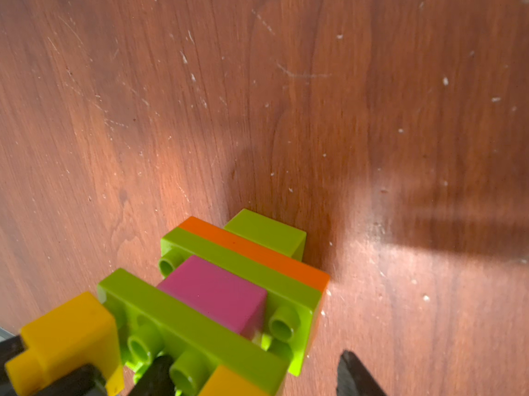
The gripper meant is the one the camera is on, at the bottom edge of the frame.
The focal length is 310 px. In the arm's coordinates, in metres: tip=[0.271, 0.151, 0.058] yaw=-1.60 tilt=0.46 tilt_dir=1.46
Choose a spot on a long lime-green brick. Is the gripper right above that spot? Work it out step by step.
Long lime-green brick: pixel (133, 299)
Where the gripper would land: (277, 341)
Error right in the image ~ -0.037 m
Error up in the image ~ 0.021 m
Image right, in the arm's axes = (cos(yaw), sin(yaw)) = (cos(-1.60), sin(-1.60)) = (-0.029, -1.000)
Image up, in the arm's axes = (-sin(yaw), cos(yaw)) = (1.000, -0.029)
Move = error right * image right + error up * image up = -0.037 * (-0.029, -1.000) + 0.021 * (1.000, -0.029) = (0.022, 0.036) m
Goal = tip + move = (0.271, 0.151) + (0.022, 0.036) = (0.293, 0.187) m
Length of the move = sqrt(0.022**2 + 0.036**2) = 0.042 m
Lined up (within 0.02 m)? 0.042 >= 0.02, so no
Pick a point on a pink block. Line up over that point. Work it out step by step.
Pink block: pixel (229, 299)
Where the gripper would land: (277, 341)
Error right in the image ~ -0.014 m
Error up in the image ~ 0.019 m
Image right, in the arm's axes = (cos(yaw), sin(yaw)) = (cos(-1.60), sin(-1.60)) = (-0.029, -1.000)
Image up, in the arm's axes = (-sin(yaw), cos(yaw)) = (1.000, -0.029)
Move = error right * image right + error up * image up = -0.014 * (-0.029, -1.000) + 0.019 * (1.000, -0.029) = (0.019, 0.013) m
Goal = tip + move = (0.271, 0.151) + (0.019, 0.013) = (0.290, 0.164) m
Length of the move = sqrt(0.019**2 + 0.013**2) = 0.023 m
Lined up to begin with (within 0.02 m)? 0.023 >= 0.02, so no
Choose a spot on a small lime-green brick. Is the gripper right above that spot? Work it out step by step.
Small lime-green brick: pixel (256, 228)
Where the gripper would land: (277, 341)
Error right in the image ~ -0.024 m
Error up in the image ~ 0.018 m
Image right, in the arm's axes = (cos(yaw), sin(yaw)) = (cos(-1.60), sin(-1.60)) = (-0.029, -1.000)
Image up, in the arm's axes = (-sin(yaw), cos(yaw)) = (1.000, -0.029)
Move = error right * image right + error up * image up = -0.024 * (-0.029, -1.000) + 0.018 * (1.000, -0.029) = (0.019, 0.023) m
Goal = tip + move = (0.271, 0.151) + (0.019, 0.023) = (0.290, 0.174) m
Length of the move = sqrt(0.019**2 + 0.023**2) = 0.030 m
Lined up (within 0.02 m)? 0.030 >= 0.02, so no
